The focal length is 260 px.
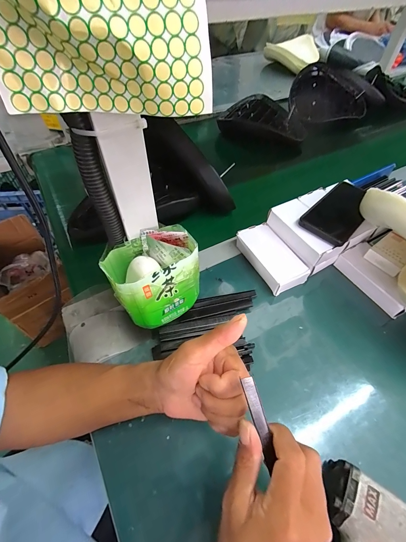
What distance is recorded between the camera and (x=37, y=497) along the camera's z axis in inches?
13.64

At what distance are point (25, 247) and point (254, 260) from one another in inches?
48.62

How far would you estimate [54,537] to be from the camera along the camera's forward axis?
33.1 cm

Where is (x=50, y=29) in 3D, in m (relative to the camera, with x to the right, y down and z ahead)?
(-0.088, -0.139, 0.147)

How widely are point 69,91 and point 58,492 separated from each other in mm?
485

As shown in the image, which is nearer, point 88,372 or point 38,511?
point 88,372

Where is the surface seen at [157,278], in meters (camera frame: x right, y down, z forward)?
(-0.049, 0.008, 0.279)

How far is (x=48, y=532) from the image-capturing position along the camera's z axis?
0.33 metres

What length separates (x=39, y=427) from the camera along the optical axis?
0.858 ft

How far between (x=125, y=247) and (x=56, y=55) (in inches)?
7.31

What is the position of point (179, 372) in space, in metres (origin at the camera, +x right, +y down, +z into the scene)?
(-0.020, 0.088, 0.224)

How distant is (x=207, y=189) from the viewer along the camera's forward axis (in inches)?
19.53

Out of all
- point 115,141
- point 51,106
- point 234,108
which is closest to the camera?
point 51,106

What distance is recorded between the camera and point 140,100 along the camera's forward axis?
0.614 ft

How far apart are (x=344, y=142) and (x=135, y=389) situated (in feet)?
3.22

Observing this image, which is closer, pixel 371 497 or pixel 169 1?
pixel 169 1

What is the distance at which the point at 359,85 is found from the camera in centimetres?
90.0

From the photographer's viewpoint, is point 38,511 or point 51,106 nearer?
point 51,106

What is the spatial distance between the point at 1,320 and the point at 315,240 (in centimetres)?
149.2

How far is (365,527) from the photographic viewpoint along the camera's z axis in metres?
0.22

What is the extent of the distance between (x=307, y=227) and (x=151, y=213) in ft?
0.83

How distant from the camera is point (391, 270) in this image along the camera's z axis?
40.0 centimetres

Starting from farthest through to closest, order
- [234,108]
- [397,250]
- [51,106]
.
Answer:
[234,108]
[397,250]
[51,106]
